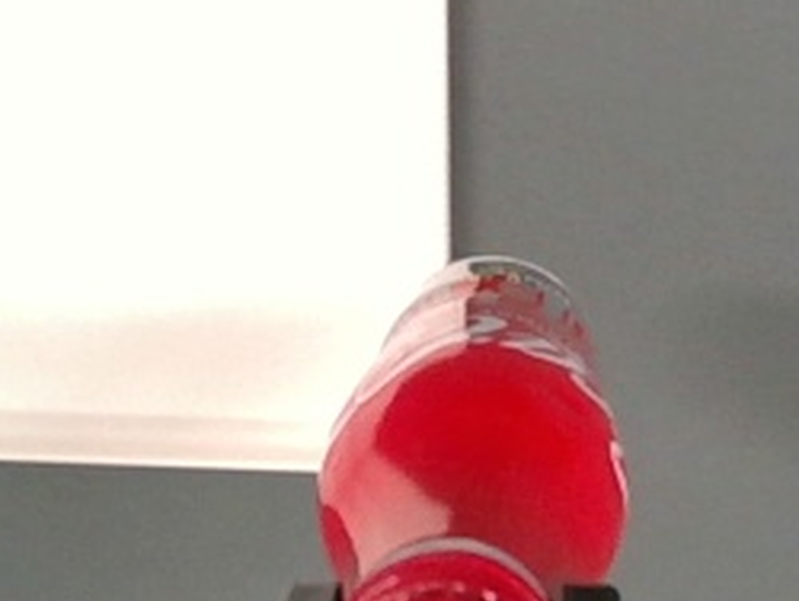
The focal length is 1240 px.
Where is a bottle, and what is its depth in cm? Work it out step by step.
Position in the image: (474, 477)
Endpoints: (326, 547), (614, 552)
Size in pixels = √((614 - 326)² + (552 - 547)²) = 288 px
Real size ≈ 4.3 cm
Distance from the camera = focal length · real size / size in pixels = 1240 · 4.3 / 288 = 18.5 cm
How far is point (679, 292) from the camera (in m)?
0.482
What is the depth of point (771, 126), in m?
0.466
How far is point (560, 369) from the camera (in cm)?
20.4
